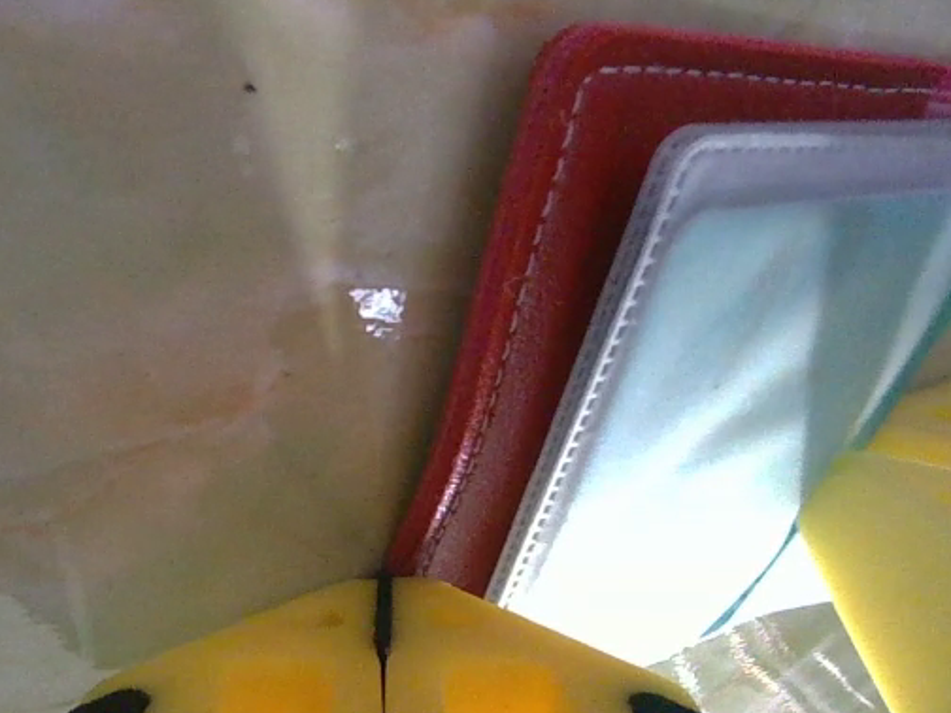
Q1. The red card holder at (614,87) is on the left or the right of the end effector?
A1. right

